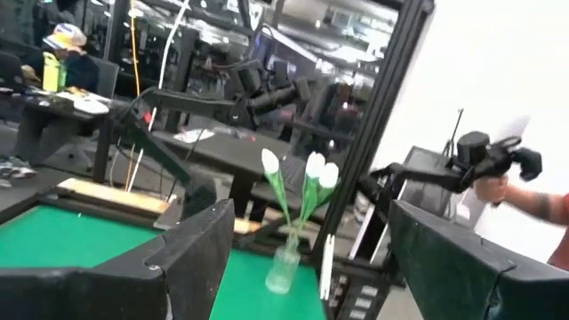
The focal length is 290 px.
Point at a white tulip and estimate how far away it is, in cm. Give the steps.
Position in the image: (269, 159)
Opposite edges: (270, 151), (270, 173)
Apparent size = 173 - 151 = 22 px
True size ≈ 4.7 cm
Distance = focal length * true size / apparent size = 290 * 4.7 / 22 = 62.0 cm
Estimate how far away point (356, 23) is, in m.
3.399
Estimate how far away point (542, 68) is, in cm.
268.4
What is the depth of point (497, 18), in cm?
282.0
